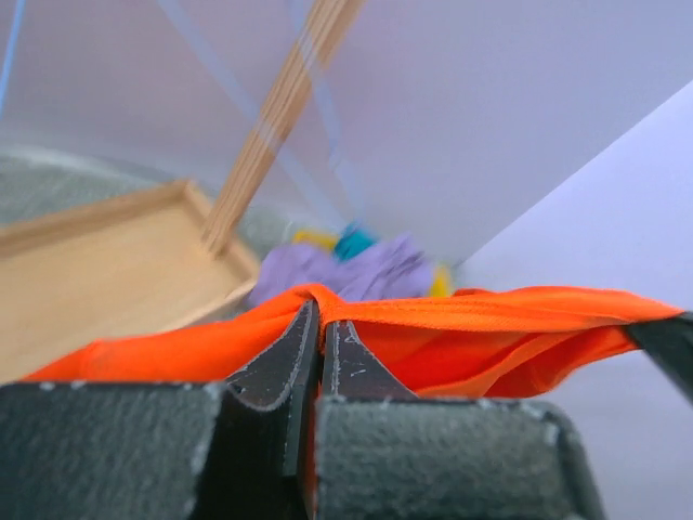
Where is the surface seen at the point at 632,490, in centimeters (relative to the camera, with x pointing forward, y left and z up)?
(71.2, -48.9, -38.6)

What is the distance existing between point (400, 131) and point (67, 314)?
1.985 ft

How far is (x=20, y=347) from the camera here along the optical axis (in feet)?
1.69

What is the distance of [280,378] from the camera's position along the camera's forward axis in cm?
8.2

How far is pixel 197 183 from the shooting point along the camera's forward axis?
2.687 ft

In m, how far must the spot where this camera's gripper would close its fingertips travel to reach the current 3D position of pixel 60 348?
0.54

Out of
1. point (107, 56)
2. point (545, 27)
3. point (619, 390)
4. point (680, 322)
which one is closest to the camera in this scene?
point (680, 322)

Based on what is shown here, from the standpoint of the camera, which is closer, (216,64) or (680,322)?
(680,322)

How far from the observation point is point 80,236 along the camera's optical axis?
63.0 cm

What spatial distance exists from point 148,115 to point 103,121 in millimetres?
73

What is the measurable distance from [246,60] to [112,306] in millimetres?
414

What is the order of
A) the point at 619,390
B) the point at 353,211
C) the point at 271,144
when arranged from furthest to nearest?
the point at 353,211 > the point at 619,390 > the point at 271,144

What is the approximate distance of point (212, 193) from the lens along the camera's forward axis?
2.722ft

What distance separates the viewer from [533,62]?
69.9 cm

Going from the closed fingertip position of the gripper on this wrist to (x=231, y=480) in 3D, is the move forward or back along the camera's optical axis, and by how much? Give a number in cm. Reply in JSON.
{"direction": "back", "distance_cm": 10.6}

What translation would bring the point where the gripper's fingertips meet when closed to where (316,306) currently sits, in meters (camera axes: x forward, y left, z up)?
(-0.008, 0.003, 0.003)

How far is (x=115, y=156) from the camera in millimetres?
740

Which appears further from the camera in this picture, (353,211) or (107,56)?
(353,211)

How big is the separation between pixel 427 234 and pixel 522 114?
349mm

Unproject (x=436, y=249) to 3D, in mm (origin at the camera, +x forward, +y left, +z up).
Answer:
(1087, -235, 33)

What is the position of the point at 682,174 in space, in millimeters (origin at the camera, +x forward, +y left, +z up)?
(742, -598, 155)

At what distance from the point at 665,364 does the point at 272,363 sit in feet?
0.87

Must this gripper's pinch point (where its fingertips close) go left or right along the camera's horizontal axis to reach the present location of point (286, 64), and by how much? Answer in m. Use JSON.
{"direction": "left", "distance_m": 0.063}

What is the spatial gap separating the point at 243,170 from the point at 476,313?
50.5cm

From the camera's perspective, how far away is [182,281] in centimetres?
67.9

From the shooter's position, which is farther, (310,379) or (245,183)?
(245,183)

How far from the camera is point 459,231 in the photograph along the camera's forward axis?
1.04 m
